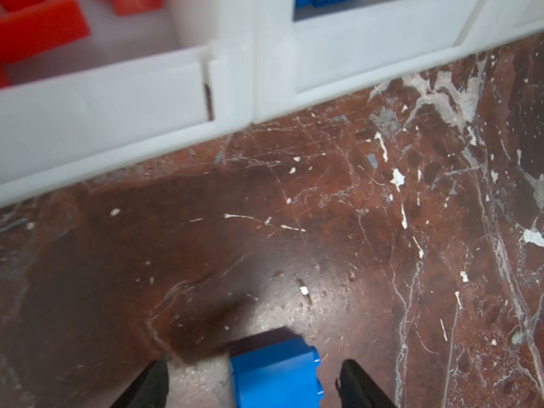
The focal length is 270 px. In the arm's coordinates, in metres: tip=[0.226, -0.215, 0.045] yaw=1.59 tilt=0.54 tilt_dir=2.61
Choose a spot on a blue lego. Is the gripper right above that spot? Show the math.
Blue lego: pixel (276, 385)
Where the gripper would land: (227, 335)
Error right in the picture ≈ 0.019 m
Error up in the picture ≈ -0.017 m
Picture right, in the arm's axes = (cos(yaw), sin(yaw)) = (cos(1.59), sin(1.59)) = (-0.019, 1.000)
Picture up, in the arm's axes = (-sin(yaw), cos(yaw)) = (-1.000, -0.019)
Move = error right · picture right + error up · picture up = 0.019 · (-0.019, 1.000) + (-0.017) · (-1.000, -0.019) = (0.017, 0.019) m
Goal = tip + move = (0.226, -0.215) + (0.017, 0.019) = (0.243, -0.196) m
Distance to move = √(0.017² + 0.019²) = 0.025 m
Lined up (within 0.02 m)? 0.025 ≥ 0.02, so no
